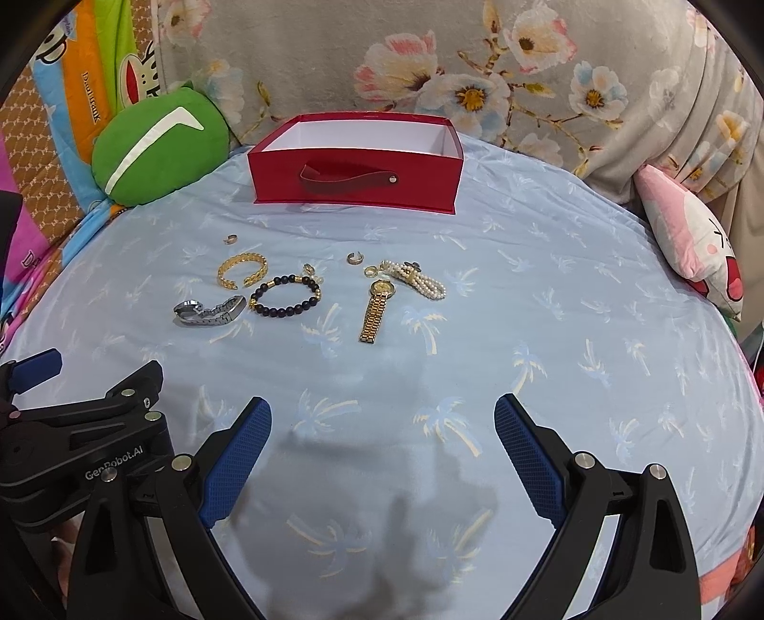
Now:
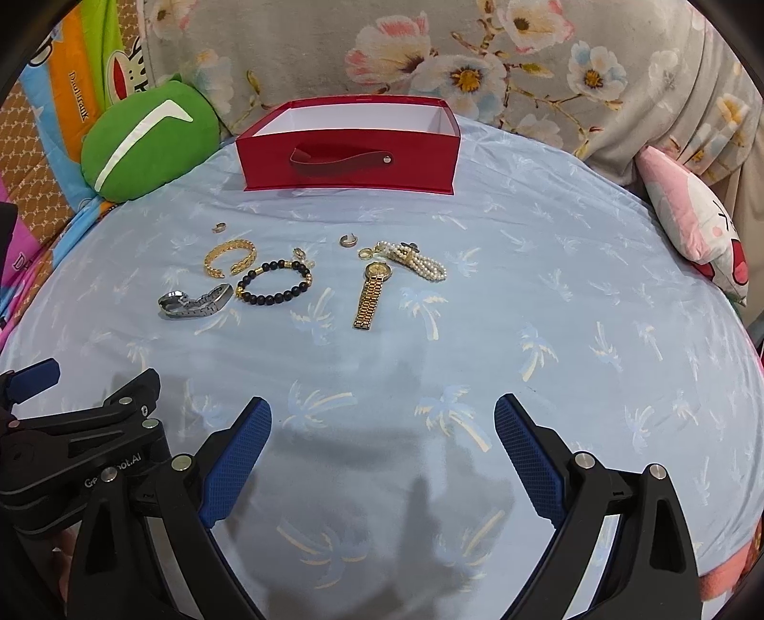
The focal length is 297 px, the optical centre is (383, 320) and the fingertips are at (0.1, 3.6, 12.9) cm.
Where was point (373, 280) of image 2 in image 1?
[378, 297]
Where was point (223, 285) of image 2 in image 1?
[237, 296]
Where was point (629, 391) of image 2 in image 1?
[616, 405]
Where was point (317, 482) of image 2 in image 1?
[323, 482]
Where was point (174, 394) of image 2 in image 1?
[187, 398]
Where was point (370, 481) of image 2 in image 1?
[372, 482]
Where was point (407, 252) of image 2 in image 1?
[410, 271]
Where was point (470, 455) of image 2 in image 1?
[458, 463]
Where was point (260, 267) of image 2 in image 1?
[272, 280]
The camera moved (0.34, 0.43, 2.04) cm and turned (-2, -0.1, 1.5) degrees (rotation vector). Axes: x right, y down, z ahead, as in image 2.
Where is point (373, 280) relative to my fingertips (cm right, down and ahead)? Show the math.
In image 1: (378, 297)
Lens distortion: small
Corrected for the turn = (378, 297) rotated by (2, 0.1, -1.5) degrees = (378, 287)
Disparity in y = 287 - 280 = 7 px, too small to triangulate
Estimated depth ~ 25.9 cm
Right of the camera = (x - centre x) * depth / focal length = (373 - 383) * 25.9 / 297 = -0.9 cm
Down from the camera = (y - centre y) * depth / focal length = (280 - 320) * 25.9 / 297 = -3.5 cm
From the fingertips = (right, down, depth) - fingertips = (-0.9, -3.5, 25.9) - (0.1, 3.6, 12.9) = (-1.0, -7.1, 13.0) cm
Is that point where the fingertips would close? no
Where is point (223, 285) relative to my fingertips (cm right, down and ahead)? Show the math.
In image 1: (237, 296)
Lens distortion: too large to triangulate
Estimated depth ~ 24.3 cm
Right of the camera ~ -14.7 cm
Down from the camera ~ -3.2 cm
From the fingertips = (right, down, depth) - fingertips = (-14.7, -3.2, 24.3) - (0.1, 3.6, 12.9) = (-14.8, -6.8, 11.4) cm
Is that point where the fingertips would close? no
